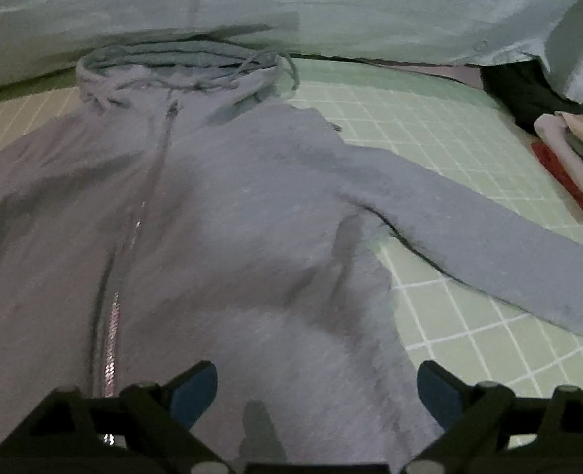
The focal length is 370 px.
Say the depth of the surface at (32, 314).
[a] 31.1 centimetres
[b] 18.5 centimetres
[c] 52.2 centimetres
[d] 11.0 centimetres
b
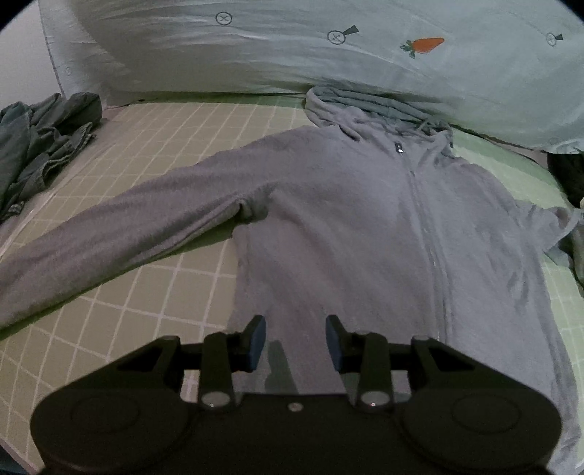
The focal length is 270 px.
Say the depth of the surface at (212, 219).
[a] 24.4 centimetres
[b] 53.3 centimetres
a
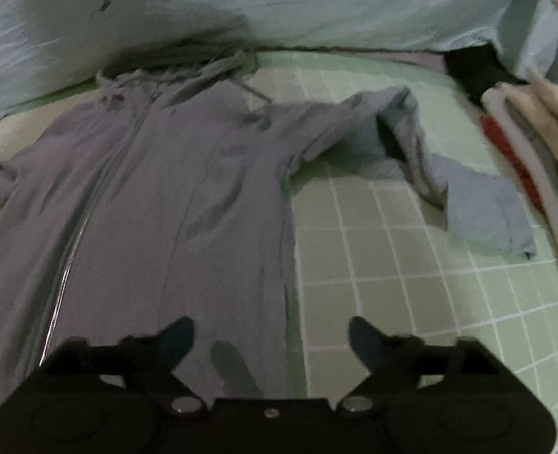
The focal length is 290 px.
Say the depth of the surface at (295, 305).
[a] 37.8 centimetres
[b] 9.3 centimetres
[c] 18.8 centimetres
c
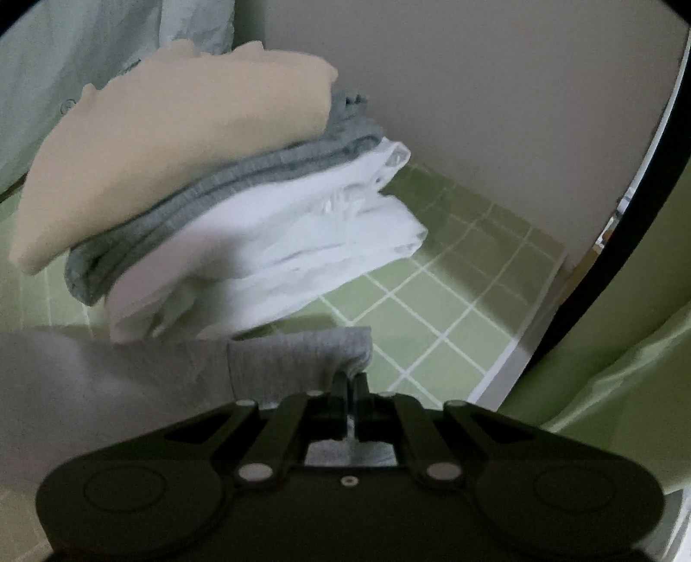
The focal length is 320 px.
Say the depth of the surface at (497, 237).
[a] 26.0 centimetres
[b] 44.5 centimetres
a
